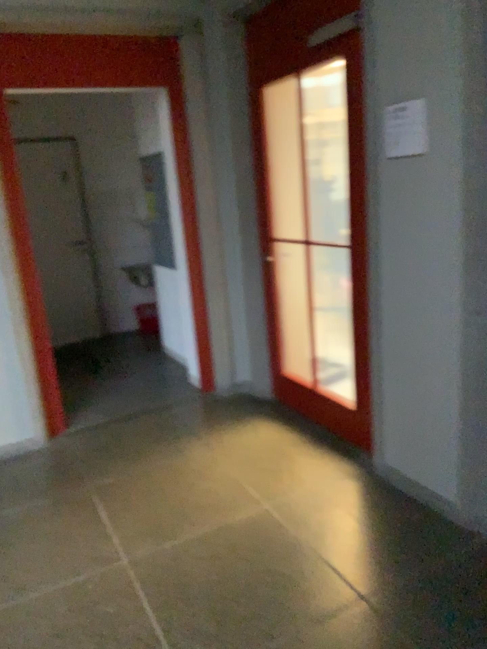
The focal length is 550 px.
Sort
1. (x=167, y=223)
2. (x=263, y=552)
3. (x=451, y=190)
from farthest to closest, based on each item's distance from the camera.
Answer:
(x=167, y=223) → (x=263, y=552) → (x=451, y=190)

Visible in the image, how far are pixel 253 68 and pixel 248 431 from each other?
2.18 m

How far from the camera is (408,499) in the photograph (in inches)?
98.5

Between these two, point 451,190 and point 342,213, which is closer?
point 451,190

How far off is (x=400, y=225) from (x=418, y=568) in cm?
135

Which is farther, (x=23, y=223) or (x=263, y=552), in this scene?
(x=23, y=223)

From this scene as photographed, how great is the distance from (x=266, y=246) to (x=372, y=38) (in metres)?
1.48

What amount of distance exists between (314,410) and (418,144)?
1740 millimetres

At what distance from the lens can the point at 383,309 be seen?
99.3 inches

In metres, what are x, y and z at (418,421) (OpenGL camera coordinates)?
(0.78, -0.46, -2.42)

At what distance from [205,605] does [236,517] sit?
0.53 m

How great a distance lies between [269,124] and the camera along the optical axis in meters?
3.34

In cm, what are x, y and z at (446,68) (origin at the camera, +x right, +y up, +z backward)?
(73, 89, -196)

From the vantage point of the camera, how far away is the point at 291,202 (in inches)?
139

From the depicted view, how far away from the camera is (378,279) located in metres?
2.53

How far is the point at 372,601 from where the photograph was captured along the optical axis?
1.91m

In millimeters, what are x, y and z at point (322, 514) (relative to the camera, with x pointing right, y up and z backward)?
(350, -867, -2406)

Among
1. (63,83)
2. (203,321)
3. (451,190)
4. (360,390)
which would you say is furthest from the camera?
(203,321)

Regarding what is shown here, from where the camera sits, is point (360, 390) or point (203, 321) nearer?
point (360, 390)

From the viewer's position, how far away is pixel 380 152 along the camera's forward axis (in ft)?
7.70

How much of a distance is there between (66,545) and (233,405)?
5.21 ft

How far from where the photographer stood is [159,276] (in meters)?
4.75

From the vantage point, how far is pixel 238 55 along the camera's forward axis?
336 cm
